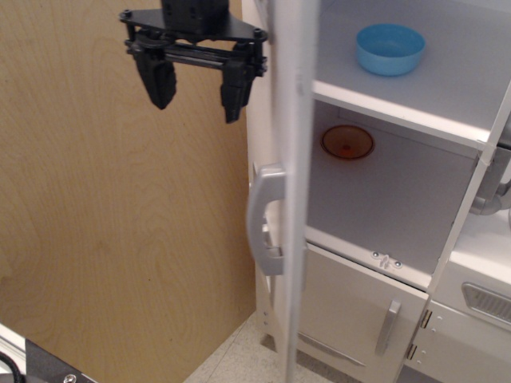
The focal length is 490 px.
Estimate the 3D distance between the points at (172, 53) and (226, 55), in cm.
3.9
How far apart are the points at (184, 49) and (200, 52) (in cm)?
1.2
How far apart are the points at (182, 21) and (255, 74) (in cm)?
5.7
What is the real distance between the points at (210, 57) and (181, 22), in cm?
3.0
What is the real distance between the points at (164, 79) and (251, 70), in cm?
7.3
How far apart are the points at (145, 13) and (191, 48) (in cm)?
3.9
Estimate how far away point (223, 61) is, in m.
0.323
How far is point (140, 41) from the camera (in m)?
0.332
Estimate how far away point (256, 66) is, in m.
0.317
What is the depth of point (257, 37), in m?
0.304
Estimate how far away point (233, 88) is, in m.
0.324
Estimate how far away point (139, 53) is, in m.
0.331
